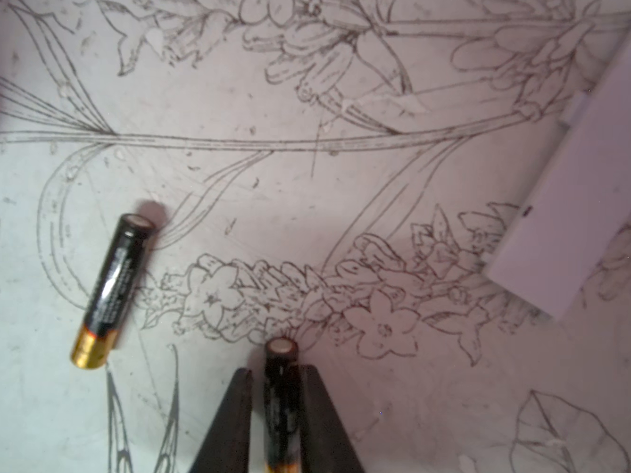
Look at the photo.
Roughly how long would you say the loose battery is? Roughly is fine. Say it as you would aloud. two inches
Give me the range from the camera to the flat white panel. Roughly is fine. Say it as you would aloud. three inches
